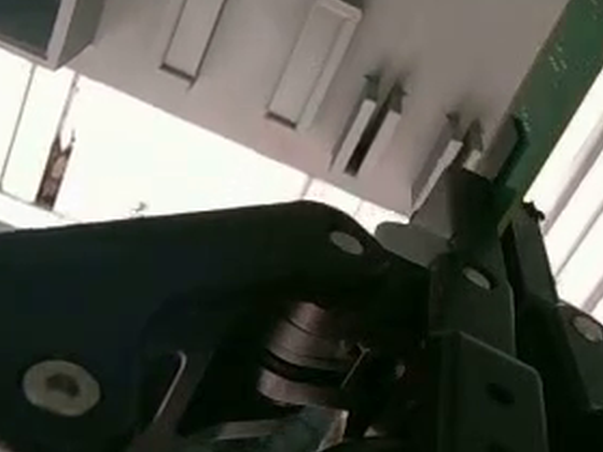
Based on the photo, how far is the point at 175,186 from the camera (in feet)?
1.244

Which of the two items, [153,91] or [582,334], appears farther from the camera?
[153,91]

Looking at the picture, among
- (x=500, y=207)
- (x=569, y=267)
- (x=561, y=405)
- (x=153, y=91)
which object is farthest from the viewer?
(x=569, y=267)

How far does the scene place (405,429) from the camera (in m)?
0.093

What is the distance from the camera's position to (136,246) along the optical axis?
9.9cm

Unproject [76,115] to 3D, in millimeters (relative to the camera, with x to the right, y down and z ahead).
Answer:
(-91, -45, 372)

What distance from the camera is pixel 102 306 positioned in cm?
8.8

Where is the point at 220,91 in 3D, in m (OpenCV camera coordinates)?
(-0.031, -0.053, 0.348)

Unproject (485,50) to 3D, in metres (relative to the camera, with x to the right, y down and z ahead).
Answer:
(0.071, -0.068, 0.327)

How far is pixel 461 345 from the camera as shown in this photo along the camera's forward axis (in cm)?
9.7

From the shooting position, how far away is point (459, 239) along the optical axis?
135 mm

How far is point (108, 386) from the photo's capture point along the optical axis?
0.079 metres

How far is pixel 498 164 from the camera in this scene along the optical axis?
0.540 feet

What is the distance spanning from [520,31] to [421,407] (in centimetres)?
25.9

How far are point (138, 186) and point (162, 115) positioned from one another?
3.6cm

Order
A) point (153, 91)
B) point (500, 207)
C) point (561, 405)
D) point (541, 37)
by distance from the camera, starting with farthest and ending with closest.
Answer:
point (153, 91)
point (541, 37)
point (500, 207)
point (561, 405)

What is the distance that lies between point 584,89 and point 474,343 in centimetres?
6.9

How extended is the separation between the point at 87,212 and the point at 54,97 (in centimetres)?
5.2

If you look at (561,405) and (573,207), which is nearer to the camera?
(561,405)

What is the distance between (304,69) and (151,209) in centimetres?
10.1

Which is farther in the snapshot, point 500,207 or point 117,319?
point 500,207

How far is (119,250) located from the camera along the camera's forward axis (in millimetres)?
97

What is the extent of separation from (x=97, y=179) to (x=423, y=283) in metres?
0.280
